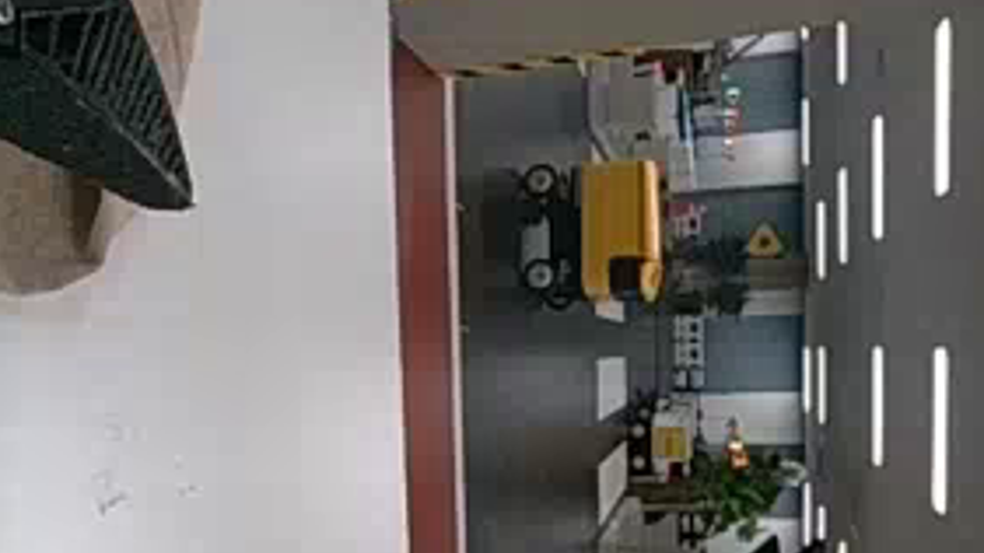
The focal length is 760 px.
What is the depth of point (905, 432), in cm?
701.0
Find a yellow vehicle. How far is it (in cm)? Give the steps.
Pixel: (593, 211)
Edge pixels: (588, 167), (594, 300)
Size in pixels = sqrt((594 - 588)^2 + (300 - 167)^2) = 133 px
Real size: about 72.6 cm
Distance from the camera = focal length * real size / size in pixels = 760 * 72.6 / 133 = 414.9 cm
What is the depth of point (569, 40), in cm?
263.3
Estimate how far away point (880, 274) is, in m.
8.034
